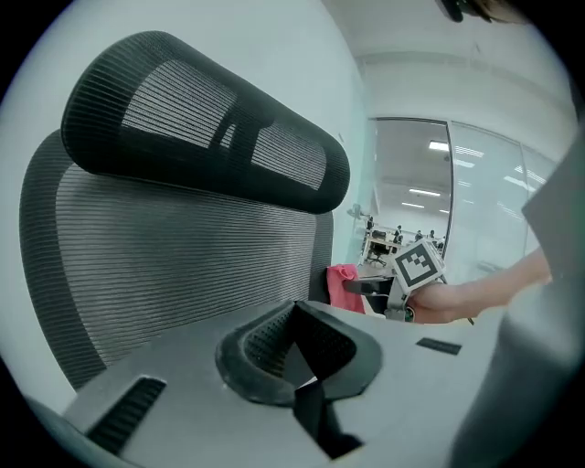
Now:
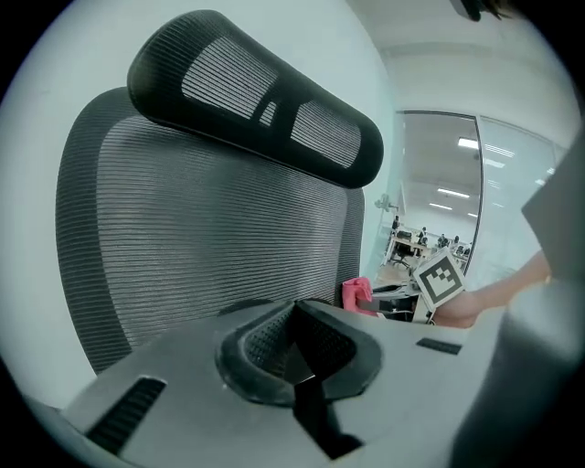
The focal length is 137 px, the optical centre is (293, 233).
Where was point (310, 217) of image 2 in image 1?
[277, 244]
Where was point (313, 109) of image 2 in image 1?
[276, 131]
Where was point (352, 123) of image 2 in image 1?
[317, 144]
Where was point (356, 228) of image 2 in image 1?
[327, 243]
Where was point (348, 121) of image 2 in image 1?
[316, 140]
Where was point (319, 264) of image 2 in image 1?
[291, 284]
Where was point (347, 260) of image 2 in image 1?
[319, 276]
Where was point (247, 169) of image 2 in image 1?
[207, 202]
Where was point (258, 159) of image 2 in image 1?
[219, 189]
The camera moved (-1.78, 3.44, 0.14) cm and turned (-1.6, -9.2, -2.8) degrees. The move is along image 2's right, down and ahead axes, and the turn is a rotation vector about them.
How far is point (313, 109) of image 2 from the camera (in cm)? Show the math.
Match in image 1: (276, 131)
Lens distortion: too large to triangulate
Depth ≈ 16.2 cm
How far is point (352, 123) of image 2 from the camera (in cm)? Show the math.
Match in image 1: (317, 144)
Lens distortion: too large to triangulate
Depth ≈ 19.4 cm
